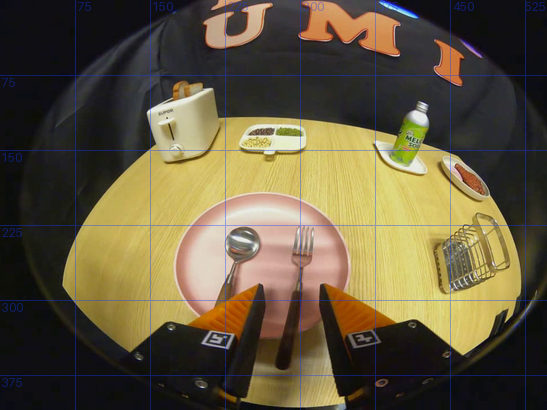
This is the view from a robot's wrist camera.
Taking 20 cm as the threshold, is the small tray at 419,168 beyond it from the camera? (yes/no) Yes.
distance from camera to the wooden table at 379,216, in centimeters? Around 26.6 cm.
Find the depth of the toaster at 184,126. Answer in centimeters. Around 32.5 cm.
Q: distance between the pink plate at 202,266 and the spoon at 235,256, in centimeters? Around 4.6 cm.
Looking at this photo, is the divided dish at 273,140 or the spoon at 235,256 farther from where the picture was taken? The divided dish.
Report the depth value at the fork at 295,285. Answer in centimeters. Around 18.9 cm.
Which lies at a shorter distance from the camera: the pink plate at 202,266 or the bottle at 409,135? The pink plate.
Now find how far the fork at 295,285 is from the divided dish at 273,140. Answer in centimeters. Around 36.5 cm.
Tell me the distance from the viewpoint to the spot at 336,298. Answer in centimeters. Around 11.0 cm.
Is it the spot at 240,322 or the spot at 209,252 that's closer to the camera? The spot at 240,322.
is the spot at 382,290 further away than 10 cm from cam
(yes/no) Yes.
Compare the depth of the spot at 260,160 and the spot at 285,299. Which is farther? The spot at 260,160.
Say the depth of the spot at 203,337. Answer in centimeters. Around 6.2 cm.
